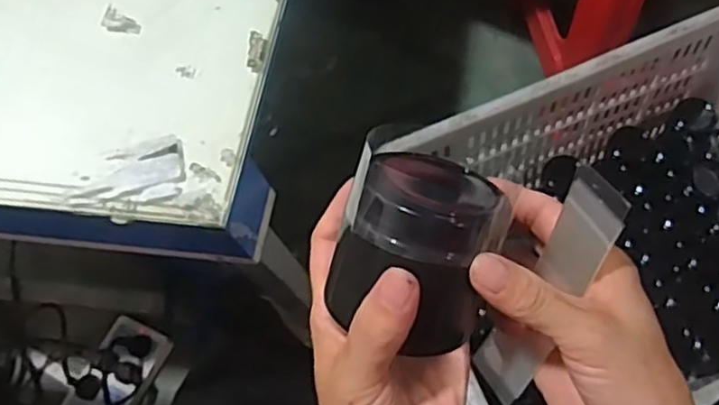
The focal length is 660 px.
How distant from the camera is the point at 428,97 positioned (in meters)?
1.241

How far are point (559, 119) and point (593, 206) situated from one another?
2.228ft

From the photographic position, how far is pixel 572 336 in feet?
0.812

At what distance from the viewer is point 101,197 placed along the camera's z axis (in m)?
0.551

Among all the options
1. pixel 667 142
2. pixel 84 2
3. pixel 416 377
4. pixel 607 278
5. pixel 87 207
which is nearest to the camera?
pixel 607 278

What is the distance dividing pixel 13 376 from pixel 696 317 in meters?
1.019

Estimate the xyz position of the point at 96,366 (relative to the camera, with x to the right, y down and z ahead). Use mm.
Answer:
(-383, 242, 1068)

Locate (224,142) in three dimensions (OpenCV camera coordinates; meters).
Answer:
(-0.107, -0.050, 0.558)

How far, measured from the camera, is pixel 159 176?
0.547 metres

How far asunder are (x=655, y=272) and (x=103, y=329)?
0.846m

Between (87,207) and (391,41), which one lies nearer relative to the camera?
(87,207)

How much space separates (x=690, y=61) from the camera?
877 millimetres

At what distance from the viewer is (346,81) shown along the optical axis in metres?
1.226

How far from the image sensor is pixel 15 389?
1115mm

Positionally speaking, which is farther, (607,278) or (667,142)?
(667,142)

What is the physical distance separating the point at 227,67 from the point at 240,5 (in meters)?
0.067

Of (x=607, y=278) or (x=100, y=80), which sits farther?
(x=100, y=80)

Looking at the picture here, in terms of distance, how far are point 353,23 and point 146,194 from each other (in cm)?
73.7

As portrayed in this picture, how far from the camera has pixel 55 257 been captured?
44.54 inches

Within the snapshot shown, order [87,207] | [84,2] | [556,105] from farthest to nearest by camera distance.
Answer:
[556,105], [84,2], [87,207]

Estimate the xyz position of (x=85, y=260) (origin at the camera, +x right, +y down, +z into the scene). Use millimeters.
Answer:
(-422, 88, 1118)

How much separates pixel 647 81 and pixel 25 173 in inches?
29.99

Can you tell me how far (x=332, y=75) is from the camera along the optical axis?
122.5cm
